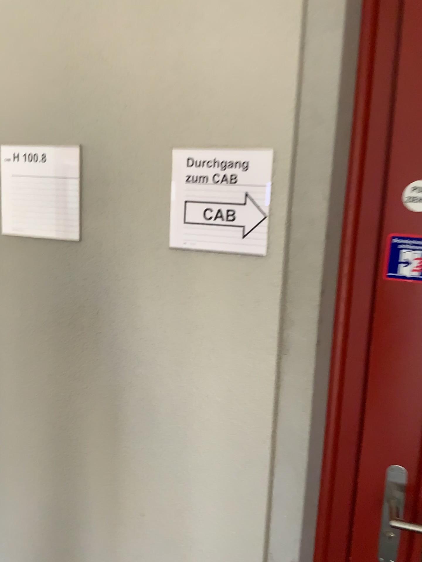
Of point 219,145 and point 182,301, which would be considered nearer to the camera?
point 219,145

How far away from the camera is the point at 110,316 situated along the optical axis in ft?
3.54

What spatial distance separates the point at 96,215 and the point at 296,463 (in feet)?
2.22

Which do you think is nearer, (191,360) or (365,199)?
(365,199)

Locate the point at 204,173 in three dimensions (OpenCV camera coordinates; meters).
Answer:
(-0.01, -0.21, 0.97)

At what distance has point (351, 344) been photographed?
3.29 feet

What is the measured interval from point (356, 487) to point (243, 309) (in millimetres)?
459

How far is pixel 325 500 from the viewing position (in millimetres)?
1058

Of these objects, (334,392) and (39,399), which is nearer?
(334,392)

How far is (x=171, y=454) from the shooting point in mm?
1076

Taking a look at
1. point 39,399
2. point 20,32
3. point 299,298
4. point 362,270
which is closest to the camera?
point 299,298

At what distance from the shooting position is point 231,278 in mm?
980

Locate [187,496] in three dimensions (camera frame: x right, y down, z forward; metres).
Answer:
(-0.05, 0.51, 1.08)

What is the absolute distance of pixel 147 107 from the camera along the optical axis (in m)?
0.99

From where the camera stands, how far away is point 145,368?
1067mm

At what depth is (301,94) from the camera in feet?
2.83

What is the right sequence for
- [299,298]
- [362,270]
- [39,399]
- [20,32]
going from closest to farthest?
1. [299,298]
2. [362,270]
3. [20,32]
4. [39,399]

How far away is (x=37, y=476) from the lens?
120cm

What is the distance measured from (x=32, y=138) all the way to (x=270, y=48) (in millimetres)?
569

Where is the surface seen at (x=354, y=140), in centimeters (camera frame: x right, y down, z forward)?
(29, -27, 95)

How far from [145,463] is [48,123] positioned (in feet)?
2.67

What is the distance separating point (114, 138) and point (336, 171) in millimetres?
479

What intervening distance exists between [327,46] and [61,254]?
0.71 metres
